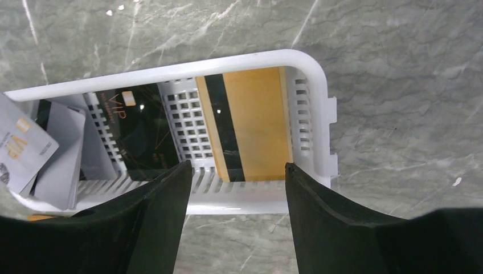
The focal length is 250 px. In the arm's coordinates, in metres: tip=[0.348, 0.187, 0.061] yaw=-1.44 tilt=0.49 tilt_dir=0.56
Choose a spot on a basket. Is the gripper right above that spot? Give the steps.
Basket: at (219, 197)
Spot straight below the gripper: (247, 143)
Offset right in the image ≈ -0.018 m
Offset up in the image ≈ -0.039 m
Image right, in the arm's axes = (cos(yaw), sin(yaw)) = (cos(-1.44), sin(-1.44)) = (0.130, -0.991)
Image up, in the arm's axes = (-sin(yaw), cos(yaw)) = (0.991, 0.130)
Move = offset right * image right + offset up * image up = -0.018 * (0.130, -0.991) + (-0.039) * (0.991, 0.130) = (-0.041, 0.013) m
Goal = tip + move = (0.348, 0.187) + (-0.041, 0.013) = (0.307, 0.200) m
Length of the move = sqrt((-0.041)^2 + 0.013^2) = 0.043 m
Lined up (within 0.02 m)? 0.043 >= 0.02, so no
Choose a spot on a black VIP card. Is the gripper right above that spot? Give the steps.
Black VIP card: at (131, 105)
Spot straight below the gripper: (247, 143)
Offset right in the image ≈ -0.089 m
Offset up in the image ≈ 0.023 m
Image right, in the arm's axes = (cos(yaw), sin(yaw)) = (cos(-1.44), sin(-1.44)) = (0.130, -0.991)
Image up, in the arm's axes = (-sin(yaw), cos(yaw)) = (0.991, 0.130)
Move = offset right * image right + offset up * image up = -0.089 * (0.130, -0.991) + 0.023 * (0.991, 0.130) = (0.011, 0.091) m
Goal = tip + move = (0.348, 0.187) + (0.011, 0.091) = (0.359, 0.278) m
Length of the move = sqrt(0.011^2 + 0.091^2) = 0.092 m
Lined up (within 0.02 m)? 0.092 >= 0.02, so no
